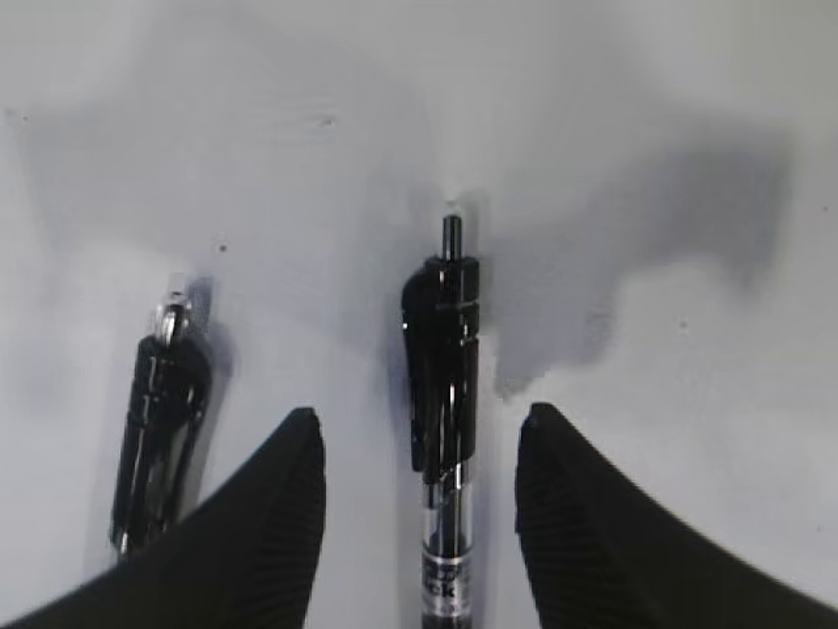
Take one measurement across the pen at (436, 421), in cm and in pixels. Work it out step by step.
Actual size ~ 1.3 cm
Edge pixels: (411, 421), (474, 421)
Size in pixels = 474 - 411 = 63 px
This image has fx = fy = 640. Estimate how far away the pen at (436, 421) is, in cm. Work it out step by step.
Distance from the camera = focal length * actual size / size in pixels = 640 * 1.3 / 63 = 13.2 cm
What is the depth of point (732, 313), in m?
0.135
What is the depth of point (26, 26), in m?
0.127
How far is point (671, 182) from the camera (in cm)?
12.8
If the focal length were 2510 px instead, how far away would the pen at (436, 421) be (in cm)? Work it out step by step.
Distance from the camera = focal length * actual size / size in pixels = 2510 * 1.3 / 63 = 51.8 cm
